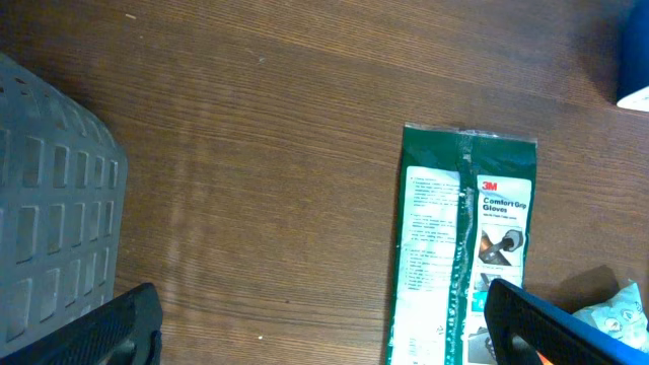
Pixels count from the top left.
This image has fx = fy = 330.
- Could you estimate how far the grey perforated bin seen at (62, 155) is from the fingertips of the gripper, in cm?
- Around 19.8 centimetres
